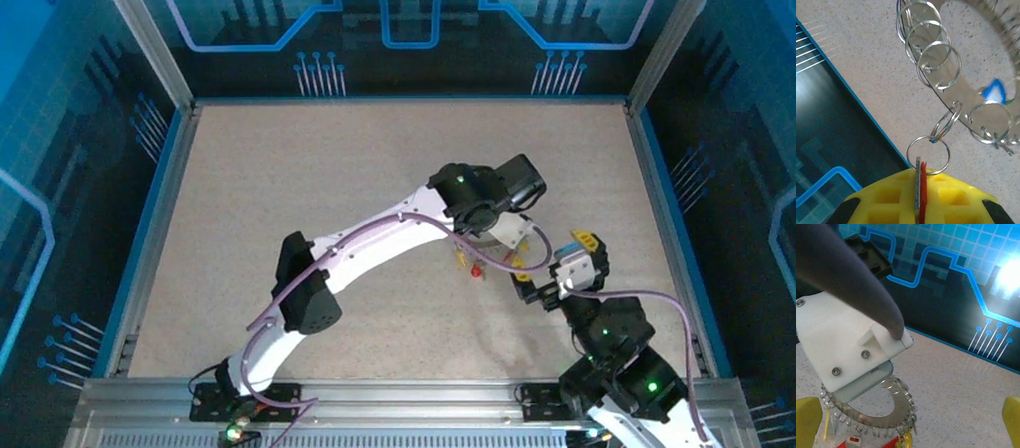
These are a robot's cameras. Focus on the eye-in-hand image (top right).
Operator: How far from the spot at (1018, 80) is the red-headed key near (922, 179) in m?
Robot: 0.202 meters
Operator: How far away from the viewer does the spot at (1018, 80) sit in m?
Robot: 0.214 meters
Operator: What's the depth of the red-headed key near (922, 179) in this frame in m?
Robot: 0.074 meters
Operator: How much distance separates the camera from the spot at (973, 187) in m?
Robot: 0.069 meters
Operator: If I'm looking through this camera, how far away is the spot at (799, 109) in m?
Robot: 0.484 meters
